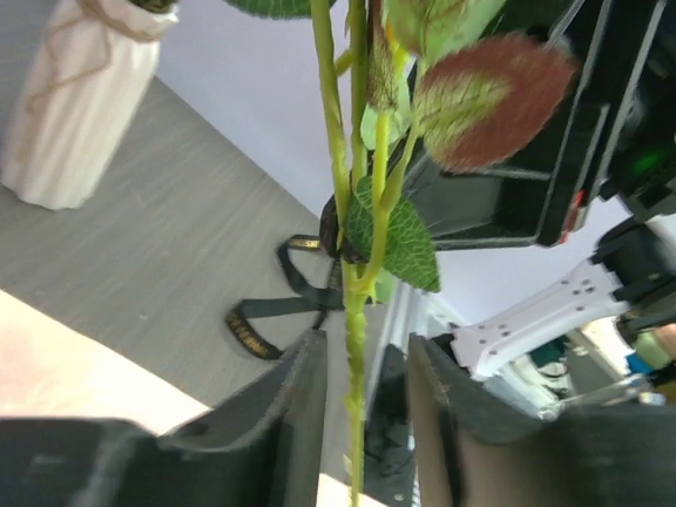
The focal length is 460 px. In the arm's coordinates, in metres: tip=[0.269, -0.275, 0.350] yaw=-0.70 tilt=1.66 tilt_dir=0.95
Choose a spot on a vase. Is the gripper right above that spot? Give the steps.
Vase: pixel (92, 71)
Spot straight below the gripper: below the picture
Error right in the picture ≈ -0.162 m
Error up in the picture ≈ 0.284 m
Picture right, in the arm's axes = (cos(yaw), sin(yaw)) = (cos(-0.70), sin(-0.70)) = (0.765, -0.644)
Picture up, in the arm's axes = (-sin(yaw), cos(yaw)) = (0.644, 0.765)
Move = error right · picture right + error up · picture up = -0.162 · (0.765, -0.644) + 0.284 · (0.644, 0.765) = (0.059, 0.322) m
Target = tip + move = (0.269, -0.275) + (0.059, 0.322) = (0.328, 0.047) m
Distance to move = √(0.059² + 0.322²) = 0.327 m
Lined up (within 0.02 m)? 0.327 ≥ 0.02, so no
